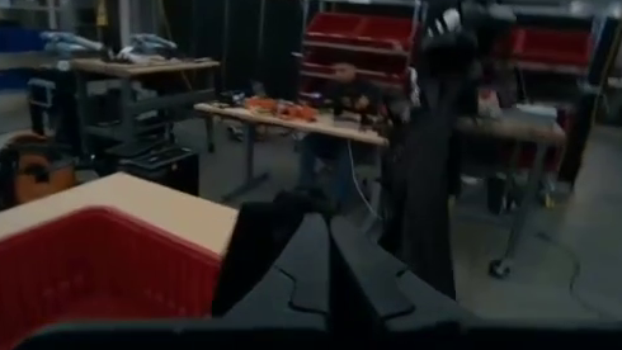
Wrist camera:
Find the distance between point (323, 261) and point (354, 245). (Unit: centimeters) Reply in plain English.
About 1.1 centimetres.
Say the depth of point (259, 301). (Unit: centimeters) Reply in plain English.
6.4 centimetres.
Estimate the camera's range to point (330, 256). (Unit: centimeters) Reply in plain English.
I'd estimate 8.5 centimetres.
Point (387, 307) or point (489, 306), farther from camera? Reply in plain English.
I think point (489, 306).
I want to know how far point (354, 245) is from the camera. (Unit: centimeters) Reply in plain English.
Around 8.7 centimetres.
